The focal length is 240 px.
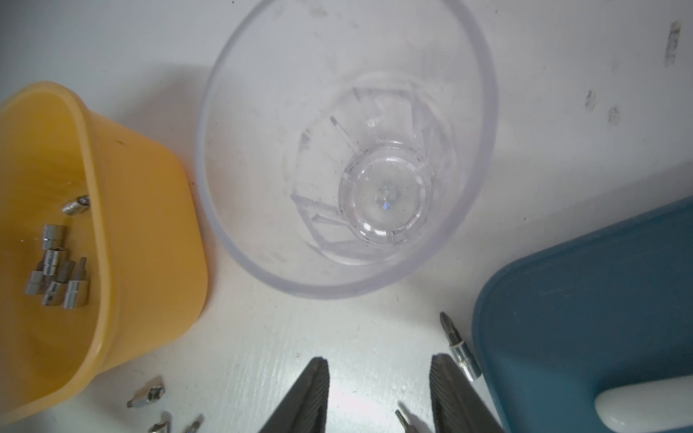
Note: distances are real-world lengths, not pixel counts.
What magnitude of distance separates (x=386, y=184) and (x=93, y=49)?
1.049 ft

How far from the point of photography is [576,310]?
0.396 feet

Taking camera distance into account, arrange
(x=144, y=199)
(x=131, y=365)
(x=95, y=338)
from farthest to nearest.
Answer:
(x=131, y=365), (x=144, y=199), (x=95, y=338)

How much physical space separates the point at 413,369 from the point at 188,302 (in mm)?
140

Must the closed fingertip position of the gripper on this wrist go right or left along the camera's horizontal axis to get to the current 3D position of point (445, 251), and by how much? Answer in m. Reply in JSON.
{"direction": "right", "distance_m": 0.047}

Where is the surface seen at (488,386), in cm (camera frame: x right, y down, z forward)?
(6.8, 7.8, 12.4)

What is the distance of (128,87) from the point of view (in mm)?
220

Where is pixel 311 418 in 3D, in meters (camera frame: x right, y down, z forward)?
(-0.013, 0.053, 0.071)

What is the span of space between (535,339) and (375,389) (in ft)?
0.294

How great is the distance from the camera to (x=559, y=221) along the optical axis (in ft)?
0.419

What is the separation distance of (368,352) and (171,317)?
11.6 centimetres

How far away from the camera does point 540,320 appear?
12.4cm

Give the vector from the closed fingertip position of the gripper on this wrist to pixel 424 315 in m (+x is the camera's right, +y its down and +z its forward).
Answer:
(0.034, -0.001, 0.045)

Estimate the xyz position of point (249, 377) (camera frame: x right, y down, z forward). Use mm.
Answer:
(-72, 98, 165)

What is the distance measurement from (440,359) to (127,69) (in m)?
0.328

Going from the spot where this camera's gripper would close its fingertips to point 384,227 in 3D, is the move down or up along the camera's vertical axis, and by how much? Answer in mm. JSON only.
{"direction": "up", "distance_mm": 48}

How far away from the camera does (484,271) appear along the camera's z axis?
0.134 meters

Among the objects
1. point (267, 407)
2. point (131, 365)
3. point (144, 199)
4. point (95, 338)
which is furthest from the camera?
point (131, 365)

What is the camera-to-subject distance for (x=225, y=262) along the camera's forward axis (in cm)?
17.7

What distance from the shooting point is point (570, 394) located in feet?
0.388

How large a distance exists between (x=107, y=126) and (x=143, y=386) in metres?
0.176

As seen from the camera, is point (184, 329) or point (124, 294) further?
point (184, 329)

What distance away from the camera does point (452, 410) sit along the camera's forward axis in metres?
0.066

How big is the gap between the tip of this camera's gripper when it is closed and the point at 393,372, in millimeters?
58

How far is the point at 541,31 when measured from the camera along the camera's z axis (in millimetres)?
138

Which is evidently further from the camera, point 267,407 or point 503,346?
point 267,407

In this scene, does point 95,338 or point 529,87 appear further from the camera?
point 529,87
